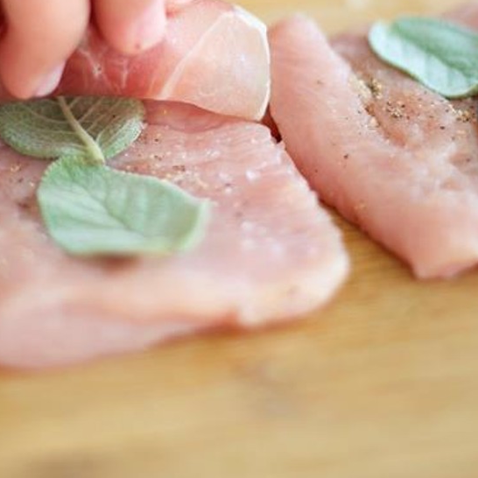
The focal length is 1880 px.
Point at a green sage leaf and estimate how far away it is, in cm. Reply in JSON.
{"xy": [451, 57], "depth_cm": 44.4}
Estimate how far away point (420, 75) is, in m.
0.44
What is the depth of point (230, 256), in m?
0.38
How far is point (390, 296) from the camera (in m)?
0.38
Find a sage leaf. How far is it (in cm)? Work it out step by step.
Location: (116, 211)
Edges: (37, 195), (207, 228)
Size in the image = √((207 - 37)² + (228 - 195)²) = 173 px
Physical size ≈ 3.5 cm
Distance = focal length · physical size / size in the image = 1880 · 3.5 / 173 = 38.0 cm
